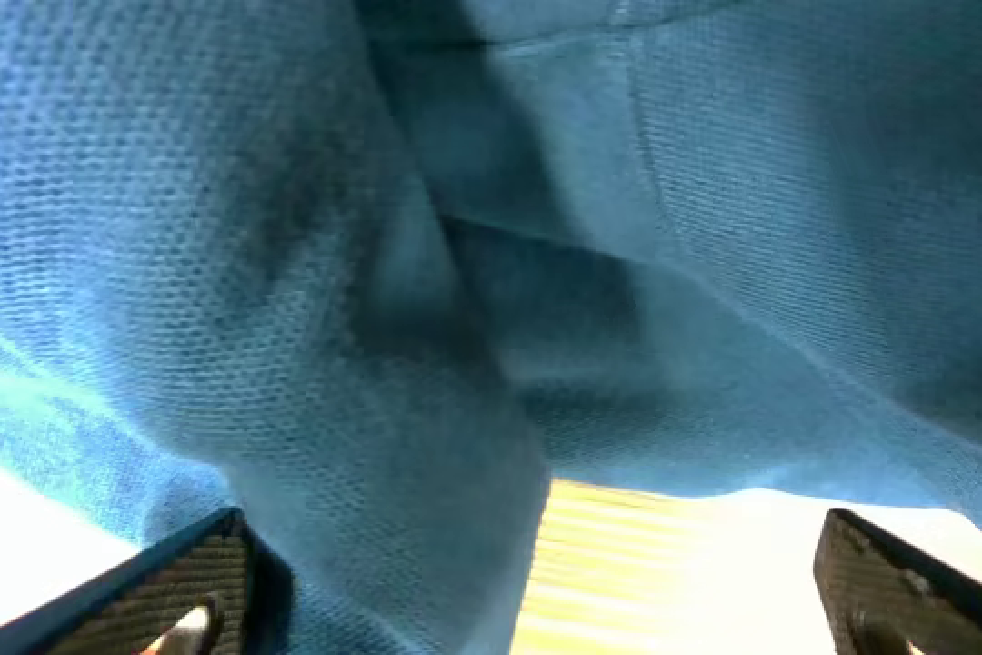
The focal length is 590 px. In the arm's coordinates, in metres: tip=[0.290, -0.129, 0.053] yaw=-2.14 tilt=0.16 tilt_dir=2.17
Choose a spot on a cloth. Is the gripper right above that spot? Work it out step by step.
Cloth: pixel (528, 297)
Going straight down, the gripper lands at: (550, 351)
Error right in the image ≈ -0.005 m
Error up in the image ≈ 0.012 m
Image right, in the arm's axes = (cos(yaw), sin(yaw)) = (cos(-2.14), sin(-2.14)) = (-0.539, -0.842)
Image up, in the arm's axes = (-sin(yaw), cos(yaw)) = (0.842, -0.539)
Move = error right × image right + error up × image up = -0.005 × (-0.539, -0.842) + 0.012 × (0.842, -0.539) = (0.013, -0.002) m
New position = tip + move = (0.290, -0.129) + (0.013, -0.002) = (0.303, -0.131) m
Length of the move = √(0.013² + (-0.002)²) = 0.013 m
Lined up (within 0.02 m)? 0.013 < 0.02, so yes
